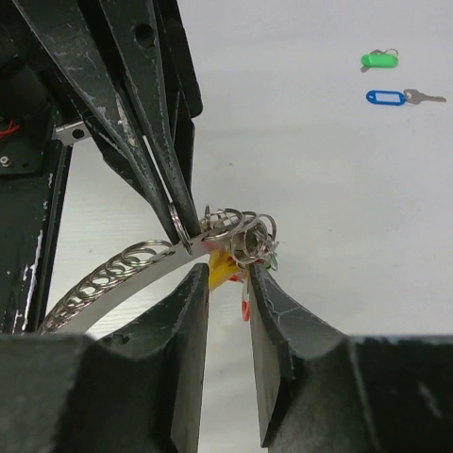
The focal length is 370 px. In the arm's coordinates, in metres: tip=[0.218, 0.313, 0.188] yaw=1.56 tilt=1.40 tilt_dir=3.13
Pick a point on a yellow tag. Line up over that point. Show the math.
Yellow tag: at (222, 266)
Where the gripper would land: (221, 353)
Error right in the picture: about -0.003 m
Error up in the picture: about 0.007 m
Picture right, in the arm's axes = (cos(yaw), sin(yaw)) = (cos(1.56), sin(1.56)) = (0.011, 1.000)
Picture up, in the arm's axes = (-sin(yaw), cos(yaw)) = (-1.000, 0.011)
Move = error right * picture right + error up * picture up = -0.003 * (0.011, 1.000) + 0.007 * (-1.000, 0.011) = (-0.007, -0.003) m
Goal = tip + move = (0.218, 0.313) + (-0.007, -0.003) = (0.211, 0.310) m
Length of the move = sqrt((-0.007)^2 + (-0.003)^2) = 0.008 m
Lined up to begin with (within 0.02 m)? 0.008 < 0.02, so yes
